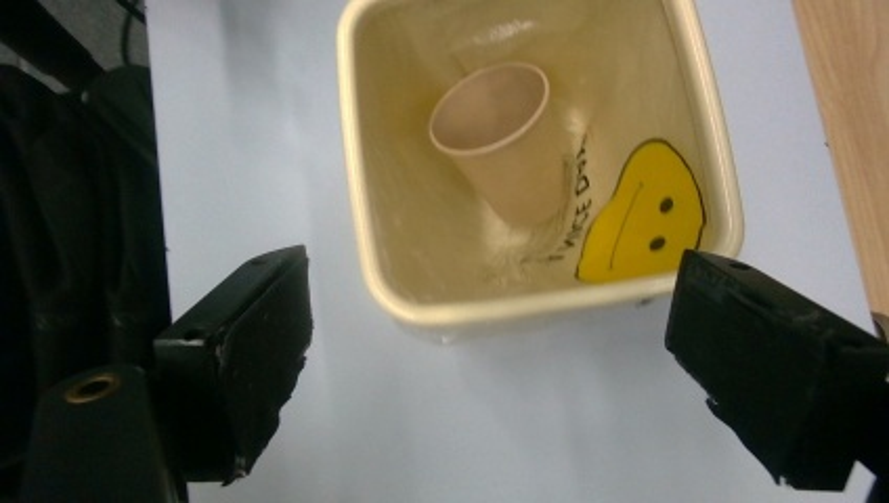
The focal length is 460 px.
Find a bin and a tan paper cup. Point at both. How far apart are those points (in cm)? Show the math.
Bin: at (703, 158), depth ≈ 19.5 cm
Tan paper cup: at (504, 143), depth ≈ 23.4 cm
Gap in the image plane ≈ 8.2 cm
Depth gap = 23.4 − 19.5 = 3.9 cm
Distance = √(gap in the image plane² + depth gap²) = √(8.2² + 3.9²) = 9.1 cm
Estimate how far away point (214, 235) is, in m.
0.345
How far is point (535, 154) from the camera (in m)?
0.251
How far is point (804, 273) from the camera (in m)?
0.324
